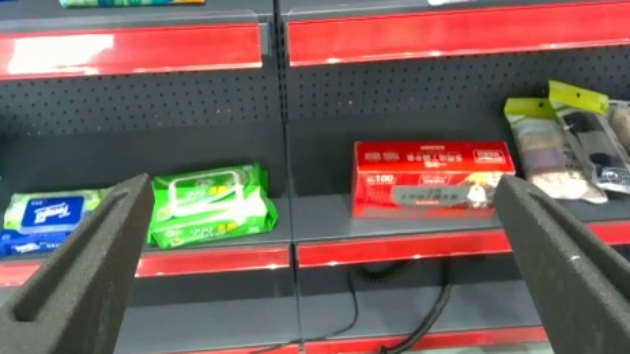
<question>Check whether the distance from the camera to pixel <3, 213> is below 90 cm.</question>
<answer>yes</answer>
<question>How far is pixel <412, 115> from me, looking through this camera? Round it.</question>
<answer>80 cm</answer>
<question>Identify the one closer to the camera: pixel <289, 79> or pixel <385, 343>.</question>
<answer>pixel <289, 79></answer>
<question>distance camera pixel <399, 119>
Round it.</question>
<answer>79 cm</answer>
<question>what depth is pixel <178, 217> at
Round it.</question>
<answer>59 cm</answer>
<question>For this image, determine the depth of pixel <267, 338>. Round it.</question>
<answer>86 cm</answer>
